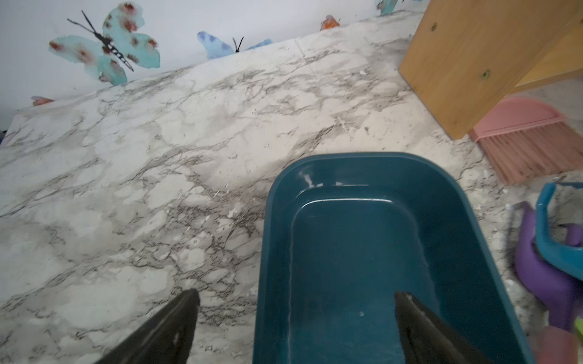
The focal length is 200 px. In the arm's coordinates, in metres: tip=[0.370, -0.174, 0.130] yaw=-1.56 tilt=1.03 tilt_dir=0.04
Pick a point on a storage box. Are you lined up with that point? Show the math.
Storage box: at (363, 239)
Where the gripper would land if lowered vertically: (301, 311)
Error right in the image ≈ 0.066 m
Error up in the image ≈ 0.061 m
Image right, in the arm's axes = (cos(yaw), sin(yaw)) = (cos(-1.56), sin(-1.56)) = (0.011, -1.000)
Image up, in the arm's axes = (-sin(yaw), cos(yaw)) = (1.000, 0.011)
Move = error right · image right + error up · image up = 0.066 · (0.011, -1.000) + 0.061 · (1.000, 0.011) = (0.062, -0.065) m
New position = tip + move = (0.370, -0.174) + (0.062, -0.065) = (0.432, -0.239) m
Length of the move = √(0.062² + (-0.065)²) = 0.090 m
Lined up (within 0.02 m)? 0.090 ≥ 0.02, so no
